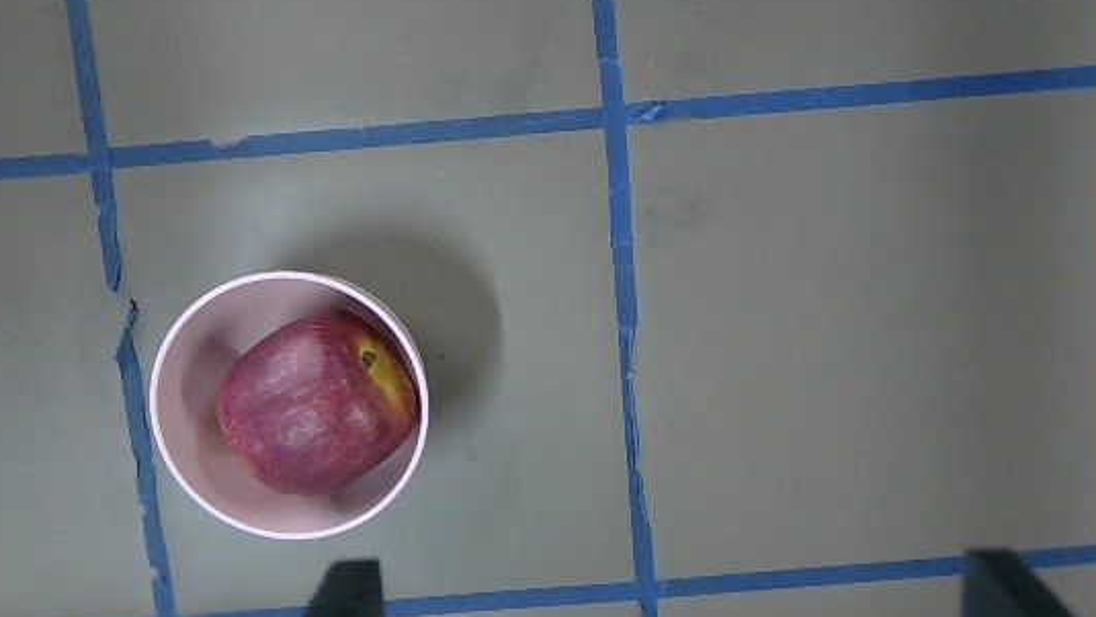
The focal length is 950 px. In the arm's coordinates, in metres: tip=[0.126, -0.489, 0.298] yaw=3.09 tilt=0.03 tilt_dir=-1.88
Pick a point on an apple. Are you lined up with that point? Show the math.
Apple: pixel (320, 400)
Where the gripper would land: (622, 306)
Gap right in the image ≈ -0.132 m
Gap up in the image ≈ -0.029 m
Image right, in the arm's axes = (cos(yaw), sin(yaw)) = (cos(3.09), sin(3.09)) = (-0.999, 0.052)
Image up, in the arm's axes = (-sin(yaw), cos(yaw)) = (-0.052, -0.999)
Move = gap right · image right + gap up · image up = -0.132 · (-0.999, 0.052) + (-0.029) · (-0.052, -0.999) = (0.133, 0.022) m
Target = tip + move = (0.126, -0.489) + (0.133, 0.022) = (0.259, -0.467) m
Length of the move = √(0.133² + 0.022²) = 0.135 m
Lined up (within 0.02 m)? 0.135 ≥ 0.02, so no
